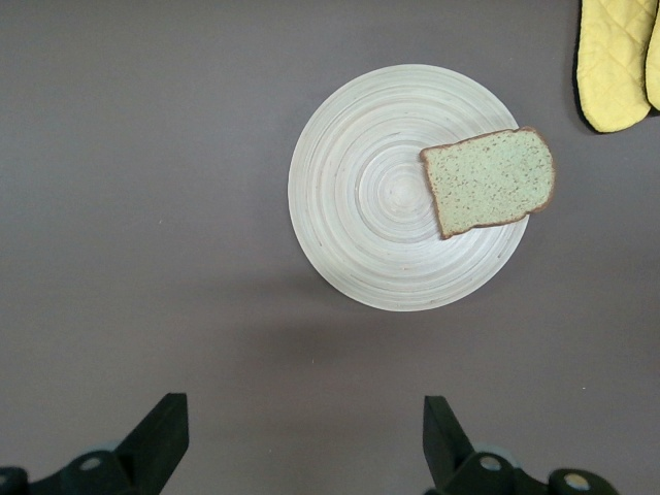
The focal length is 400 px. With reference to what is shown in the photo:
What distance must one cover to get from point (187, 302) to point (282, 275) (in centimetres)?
13.5

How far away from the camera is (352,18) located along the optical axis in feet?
1.62

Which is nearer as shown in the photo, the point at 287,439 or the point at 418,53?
the point at 418,53

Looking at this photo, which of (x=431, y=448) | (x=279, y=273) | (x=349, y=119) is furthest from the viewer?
(x=279, y=273)

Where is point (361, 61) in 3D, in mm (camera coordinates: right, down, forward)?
(36, -241, 503)

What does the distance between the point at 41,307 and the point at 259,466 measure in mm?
377

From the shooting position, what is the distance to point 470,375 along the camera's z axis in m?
0.56

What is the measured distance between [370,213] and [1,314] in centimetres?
52.1

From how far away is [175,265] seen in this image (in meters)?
0.54

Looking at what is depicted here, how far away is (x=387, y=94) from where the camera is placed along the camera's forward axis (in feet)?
1.58

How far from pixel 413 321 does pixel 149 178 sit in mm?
400

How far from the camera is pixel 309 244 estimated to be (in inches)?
19.98

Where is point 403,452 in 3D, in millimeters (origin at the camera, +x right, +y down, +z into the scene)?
(102, 291, 577)

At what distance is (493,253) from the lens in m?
0.50

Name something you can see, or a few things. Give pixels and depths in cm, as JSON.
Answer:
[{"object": "mitts", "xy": [620, 57], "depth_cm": 48.5}, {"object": "bread", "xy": [490, 180], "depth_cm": 47.7}, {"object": "plate", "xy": [382, 196], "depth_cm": 51.5}]

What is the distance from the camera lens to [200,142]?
512 mm

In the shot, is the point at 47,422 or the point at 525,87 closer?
the point at 525,87

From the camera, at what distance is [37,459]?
57.4 cm
